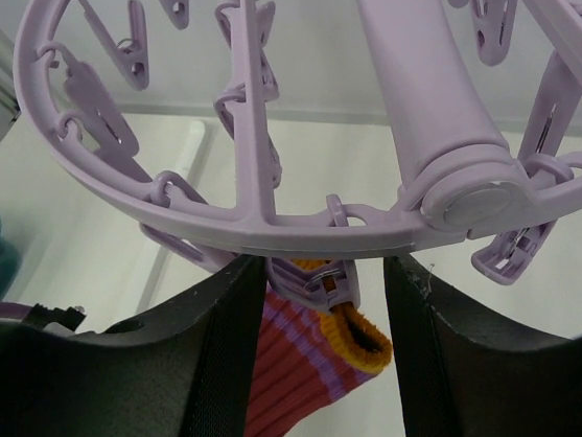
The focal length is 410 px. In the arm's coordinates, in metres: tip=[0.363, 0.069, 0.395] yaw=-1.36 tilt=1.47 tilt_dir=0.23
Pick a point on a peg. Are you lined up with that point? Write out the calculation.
Peg: at (315, 276)
Spot straight below the gripper: (376, 400)
Offset right in the image ~ -0.003 m
Offset up in the image ~ -0.012 m (measured in the arm's xy plane; from this camera angle, the point appears above the landing spot)
Image right, in the arm's axes = (cos(yaw), sin(yaw)) = (cos(-1.36), sin(-1.36)) = (0.209, -0.978)
Image up, in the arm's axes = (-sin(yaw), cos(yaw)) = (0.978, 0.209)
Move = offset right * image right + offset up * image up = -0.003 * (0.209, -0.978) + (-0.012) * (0.978, 0.209) = (-0.012, 0.000) m
New position = tip + move = (0.363, 0.069) + (-0.012, 0.000) = (0.351, 0.069) m
Distance to move = sqrt((-0.012)**2 + 0.000**2) = 0.012 m
Lined up (within 0.02 m)? 0.012 < 0.02, so yes
